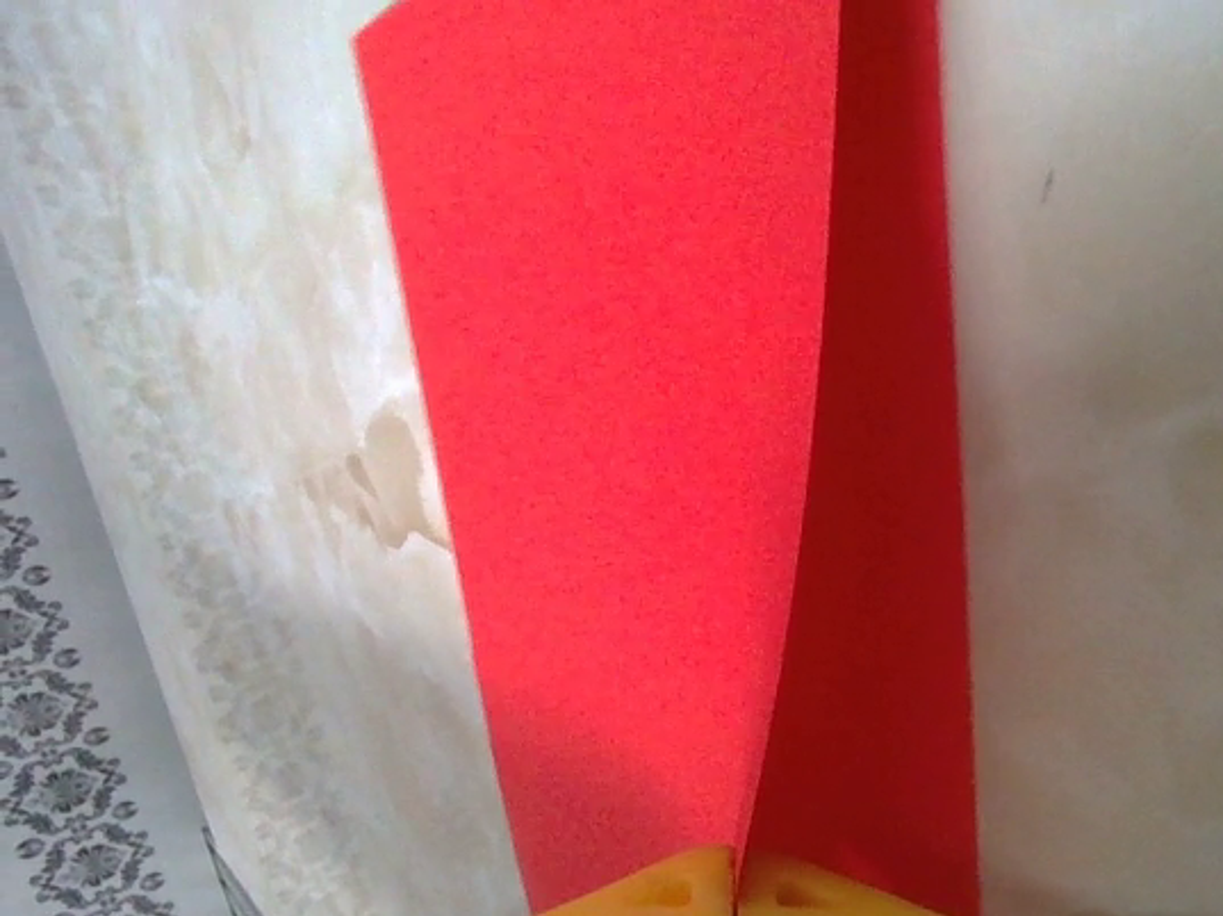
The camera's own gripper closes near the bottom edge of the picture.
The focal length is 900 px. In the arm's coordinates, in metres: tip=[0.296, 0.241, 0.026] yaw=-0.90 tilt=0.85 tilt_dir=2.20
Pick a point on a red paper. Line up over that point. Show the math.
Red paper: pixel (604, 172)
Going straight down, the gripper lands at: (795, 855)
Error right in the image: about -0.034 m
Error up in the image: about 0.069 m
Image right, in the arm's axes = (cos(yaw), sin(yaw)) = (cos(-0.90), sin(-0.90)) = (0.622, -0.783)
Image up, in the arm's axes = (-sin(yaw), cos(yaw)) = (0.783, 0.622)
Move = error right * image right + error up * image up = -0.034 * (0.622, -0.783) + 0.069 * (0.783, 0.622) = (0.033, 0.070) m
Goal = tip + move = (0.296, 0.241) + (0.033, 0.070) = (0.329, 0.311) m
Length of the move = sqrt(0.033^2 + 0.070^2) = 0.077 m
Lined up to begin with (within 0.02 m)? 0.077 >= 0.02, so no
